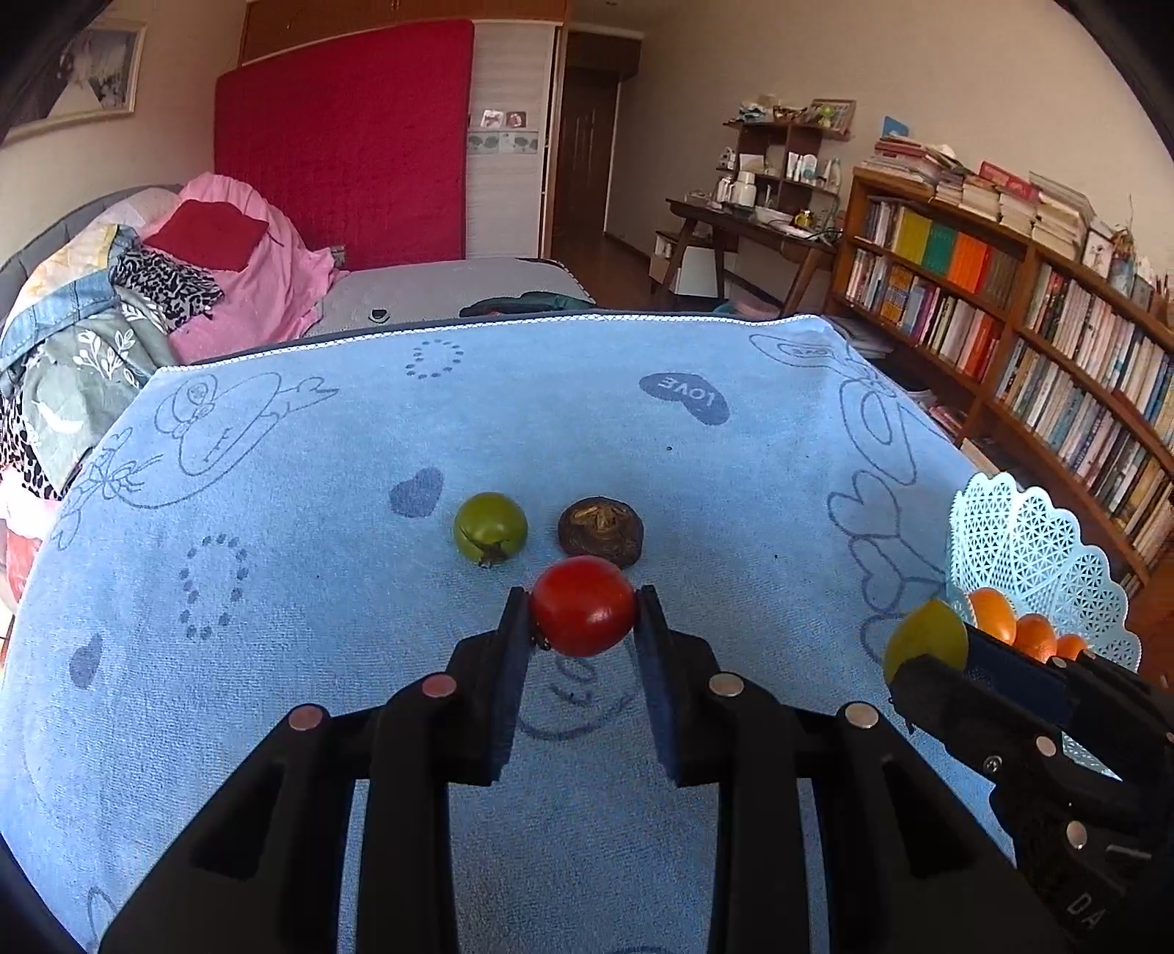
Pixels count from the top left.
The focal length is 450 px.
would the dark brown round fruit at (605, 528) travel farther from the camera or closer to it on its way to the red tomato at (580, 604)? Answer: closer
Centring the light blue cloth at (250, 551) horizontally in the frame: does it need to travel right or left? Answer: right
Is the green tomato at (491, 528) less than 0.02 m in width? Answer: No
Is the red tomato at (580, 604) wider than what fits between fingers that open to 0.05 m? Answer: No
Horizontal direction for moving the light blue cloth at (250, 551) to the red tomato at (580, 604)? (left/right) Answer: right
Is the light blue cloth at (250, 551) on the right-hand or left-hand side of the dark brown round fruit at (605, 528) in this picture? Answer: left
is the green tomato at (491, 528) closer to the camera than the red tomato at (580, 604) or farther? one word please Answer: farther
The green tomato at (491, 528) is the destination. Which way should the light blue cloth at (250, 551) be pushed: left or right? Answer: right
